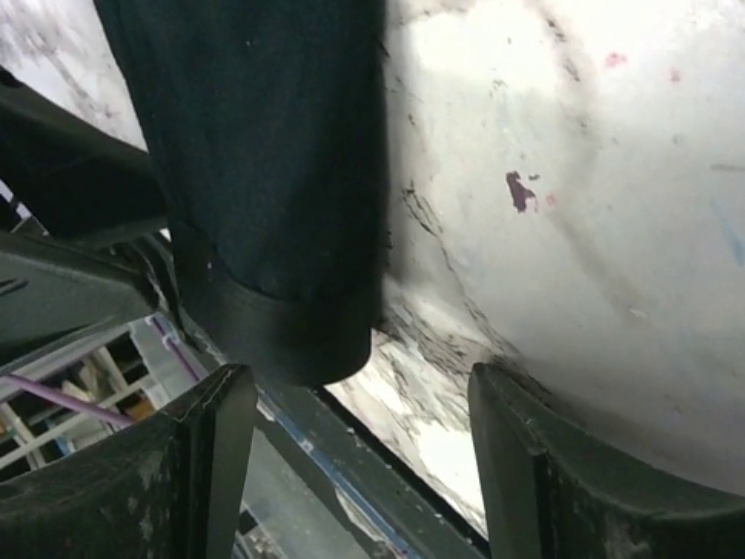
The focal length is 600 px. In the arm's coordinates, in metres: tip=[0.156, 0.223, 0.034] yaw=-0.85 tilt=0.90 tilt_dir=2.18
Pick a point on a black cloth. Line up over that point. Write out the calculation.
Black cloth: at (243, 26)
Spot straight below the gripper: (433, 329)
Gap right in the image ~ -0.035 m
Gap up in the image ~ 0.074 m
Image right, in the arm's axes = (cos(yaw), sin(yaw)) = (cos(-0.85), sin(-0.85)) = (0.660, -0.751)
Image up, in the arm's axes = (-sin(yaw), cos(yaw)) = (0.751, 0.660)
Move = gap right * image right + gap up * image up = -0.035 * (0.660, -0.751) + 0.074 * (0.751, 0.660) = (0.032, 0.075) m
Goal = tip + move = (0.156, 0.223) + (0.032, 0.075) = (0.188, 0.298) m
Distance to move = sqrt(0.032**2 + 0.075**2) = 0.082 m
Lined up before moving (within 0.02 m)? 0.082 >= 0.02, so no
